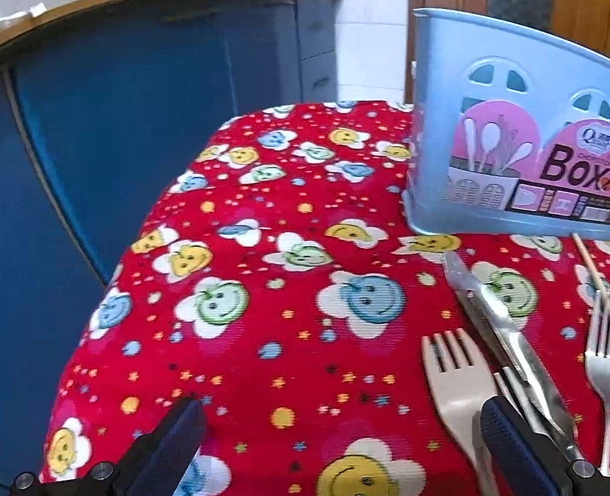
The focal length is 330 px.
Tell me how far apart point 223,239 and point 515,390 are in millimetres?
192

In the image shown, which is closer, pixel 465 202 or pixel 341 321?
pixel 341 321

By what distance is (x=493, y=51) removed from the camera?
12.1 centimetres

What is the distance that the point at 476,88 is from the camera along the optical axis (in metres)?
0.137

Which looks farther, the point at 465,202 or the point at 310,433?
the point at 465,202

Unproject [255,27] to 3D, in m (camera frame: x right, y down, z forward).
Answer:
(-0.142, -0.561, 0.693)

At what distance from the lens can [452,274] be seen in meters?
0.155

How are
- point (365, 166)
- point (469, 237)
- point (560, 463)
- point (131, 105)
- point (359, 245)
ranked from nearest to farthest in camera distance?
point (560, 463) → point (469, 237) → point (359, 245) → point (365, 166) → point (131, 105)

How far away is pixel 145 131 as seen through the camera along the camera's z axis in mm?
499

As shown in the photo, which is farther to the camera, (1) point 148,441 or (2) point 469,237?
(2) point 469,237

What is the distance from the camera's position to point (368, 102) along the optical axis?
0.369 meters

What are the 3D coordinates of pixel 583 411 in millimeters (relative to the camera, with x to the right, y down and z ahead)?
(125, 69, 95)

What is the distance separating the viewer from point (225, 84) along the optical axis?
0.669 meters

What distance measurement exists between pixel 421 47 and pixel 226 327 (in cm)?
18.2

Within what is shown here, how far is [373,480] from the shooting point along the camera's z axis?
9.5 centimetres

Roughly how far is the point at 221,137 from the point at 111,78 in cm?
24.2

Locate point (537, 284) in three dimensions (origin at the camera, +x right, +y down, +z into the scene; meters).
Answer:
(0.123, 0.015, 0.144)

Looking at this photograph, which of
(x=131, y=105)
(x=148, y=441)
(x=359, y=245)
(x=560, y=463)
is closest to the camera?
(x=560, y=463)

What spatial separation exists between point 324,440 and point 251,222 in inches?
6.39

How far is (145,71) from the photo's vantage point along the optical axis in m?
0.454

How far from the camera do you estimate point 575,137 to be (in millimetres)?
131

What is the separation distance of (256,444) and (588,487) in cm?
11.5

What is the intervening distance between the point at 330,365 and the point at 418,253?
0.078 m
